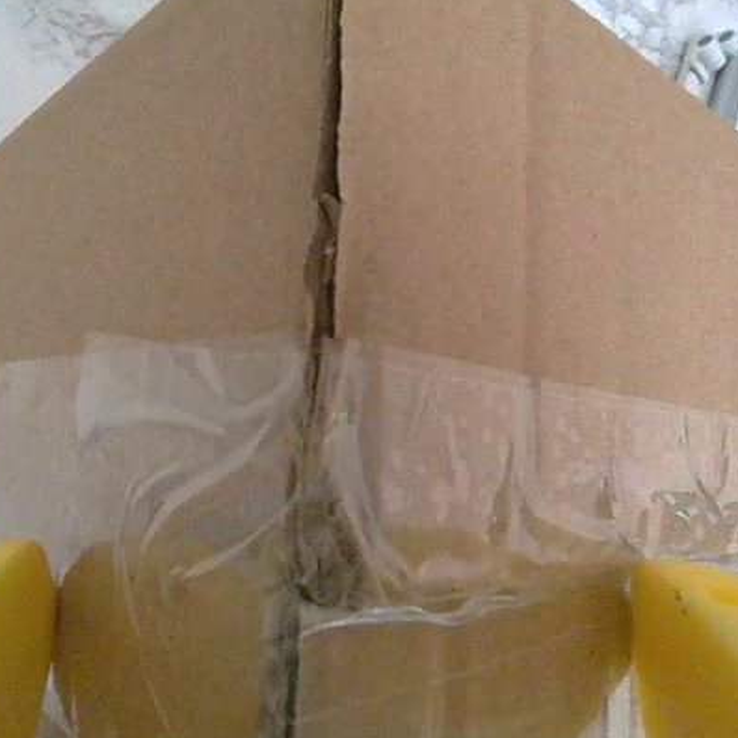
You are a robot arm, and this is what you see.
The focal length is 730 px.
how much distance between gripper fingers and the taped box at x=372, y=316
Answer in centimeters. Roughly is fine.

4

